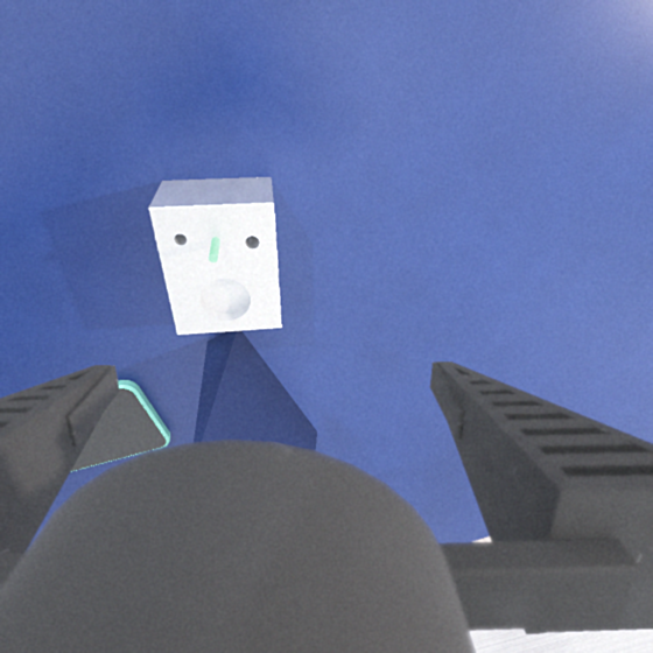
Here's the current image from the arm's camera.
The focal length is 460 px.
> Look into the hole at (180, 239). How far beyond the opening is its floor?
0.4 in
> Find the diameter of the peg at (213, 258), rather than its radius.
0.2 in
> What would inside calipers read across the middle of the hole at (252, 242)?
0.3 in
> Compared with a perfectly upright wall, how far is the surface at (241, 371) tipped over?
12°
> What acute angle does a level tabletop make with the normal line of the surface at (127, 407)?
90°
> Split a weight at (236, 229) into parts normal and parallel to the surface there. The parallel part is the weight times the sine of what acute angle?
0°
